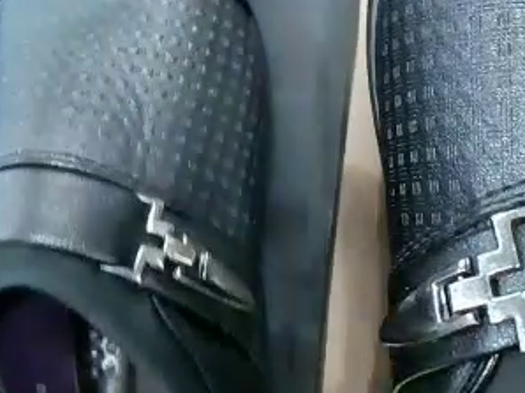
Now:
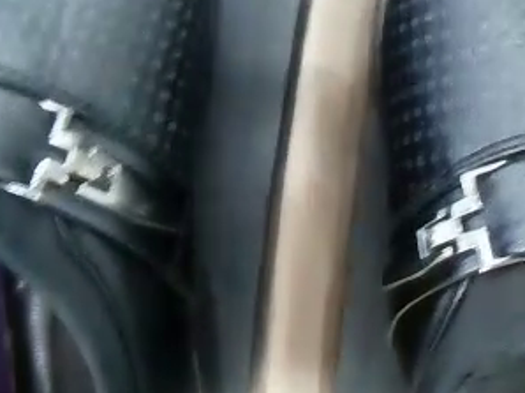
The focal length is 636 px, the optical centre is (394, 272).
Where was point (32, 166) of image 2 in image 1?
[133, 251]
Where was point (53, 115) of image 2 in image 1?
[147, 206]
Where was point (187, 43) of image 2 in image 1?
[253, 144]
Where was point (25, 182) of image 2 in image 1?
[127, 265]
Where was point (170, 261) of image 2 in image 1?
[249, 341]
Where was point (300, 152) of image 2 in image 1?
[338, 246]
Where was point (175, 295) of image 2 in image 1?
[252, 373]
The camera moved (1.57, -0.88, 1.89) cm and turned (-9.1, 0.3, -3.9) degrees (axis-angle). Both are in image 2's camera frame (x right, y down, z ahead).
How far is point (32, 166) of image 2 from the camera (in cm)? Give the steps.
In image 1: (133, 251)
Lens distortion: too large to triangulate
Depth ≈ 12.1 cm
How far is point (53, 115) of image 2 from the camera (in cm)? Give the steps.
In image 1: (147, 206)
Lens distortion: too large to triangulate
Depth ≈ 12.6 cm
